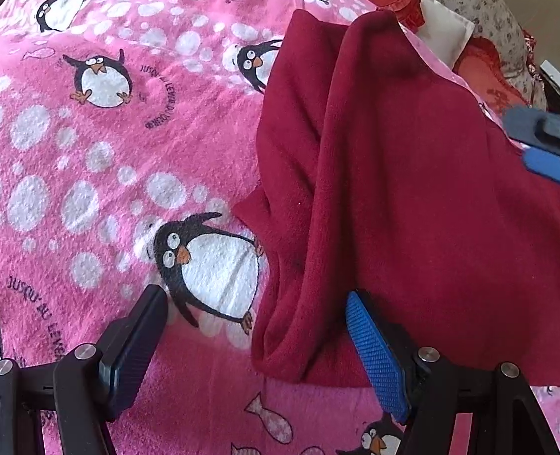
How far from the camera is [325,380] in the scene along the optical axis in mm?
118

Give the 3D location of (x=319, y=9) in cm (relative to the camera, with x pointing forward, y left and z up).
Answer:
(22.0, -3.9, 19.2)

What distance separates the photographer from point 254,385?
0.114 meters

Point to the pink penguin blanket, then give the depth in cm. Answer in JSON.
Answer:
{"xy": [26, 172], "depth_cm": 9.5}

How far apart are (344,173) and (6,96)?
0.558 feet

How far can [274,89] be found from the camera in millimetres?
159

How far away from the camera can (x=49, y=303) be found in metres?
0.087

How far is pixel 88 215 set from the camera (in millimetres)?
107

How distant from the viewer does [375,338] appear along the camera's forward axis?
0.089 meters

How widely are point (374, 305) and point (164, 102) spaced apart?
0.144 meters

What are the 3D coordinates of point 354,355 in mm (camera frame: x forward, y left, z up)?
(119, -32, -54)

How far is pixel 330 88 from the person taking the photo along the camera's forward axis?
0.490ft

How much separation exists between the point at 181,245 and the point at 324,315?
0.066m

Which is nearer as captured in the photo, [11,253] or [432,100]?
[11,253]

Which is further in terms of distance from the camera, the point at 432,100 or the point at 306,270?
the point at 432,100

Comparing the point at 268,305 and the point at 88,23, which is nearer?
the point at 268,305

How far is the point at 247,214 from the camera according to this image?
5.51 inches

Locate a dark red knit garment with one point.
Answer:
[434, 202]

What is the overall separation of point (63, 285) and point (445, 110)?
247 mm
